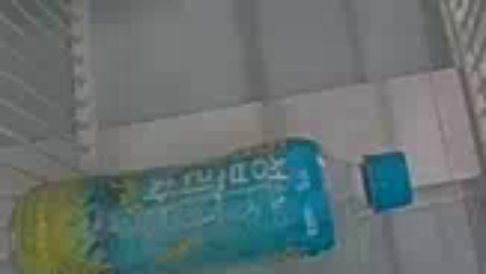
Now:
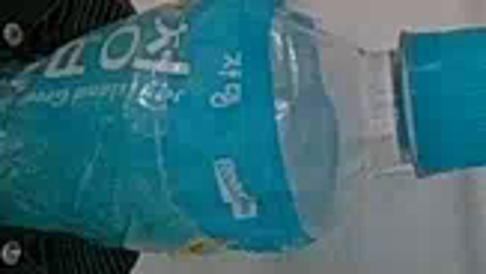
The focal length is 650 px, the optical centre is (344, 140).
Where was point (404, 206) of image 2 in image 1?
[353, 240]
